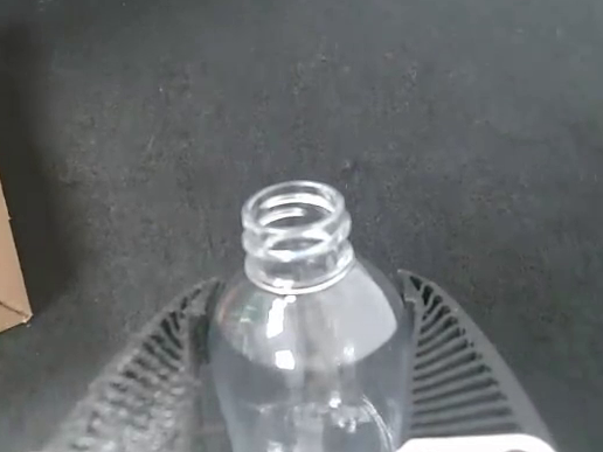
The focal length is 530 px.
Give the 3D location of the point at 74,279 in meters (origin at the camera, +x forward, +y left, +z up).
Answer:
(0.239, 0.100, -0.024)

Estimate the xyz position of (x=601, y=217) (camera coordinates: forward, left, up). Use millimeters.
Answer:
(235, -134, 4)

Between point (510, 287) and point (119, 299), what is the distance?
16.8 cm

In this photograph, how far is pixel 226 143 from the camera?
0.264 meters

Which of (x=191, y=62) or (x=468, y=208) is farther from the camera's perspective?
(x=191, y=62)

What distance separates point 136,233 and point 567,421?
197mm

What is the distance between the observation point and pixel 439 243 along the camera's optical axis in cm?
23.5

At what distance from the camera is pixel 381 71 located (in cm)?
27.7

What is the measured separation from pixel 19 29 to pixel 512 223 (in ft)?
0.929

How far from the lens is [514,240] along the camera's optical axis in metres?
0.234

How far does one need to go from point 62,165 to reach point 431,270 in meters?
0.183

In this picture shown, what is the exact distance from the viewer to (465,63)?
0.905 feet

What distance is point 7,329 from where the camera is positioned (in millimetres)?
230

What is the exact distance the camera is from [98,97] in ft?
0.921

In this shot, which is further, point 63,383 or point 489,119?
point 489,119

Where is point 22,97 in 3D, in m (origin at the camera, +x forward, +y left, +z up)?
(0.284, 0.145, 0.067)

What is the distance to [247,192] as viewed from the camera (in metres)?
0.251

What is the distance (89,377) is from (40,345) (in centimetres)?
2.7

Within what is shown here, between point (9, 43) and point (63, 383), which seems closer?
point (63, 383)

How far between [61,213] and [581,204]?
239 mm

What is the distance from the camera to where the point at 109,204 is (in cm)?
25.3
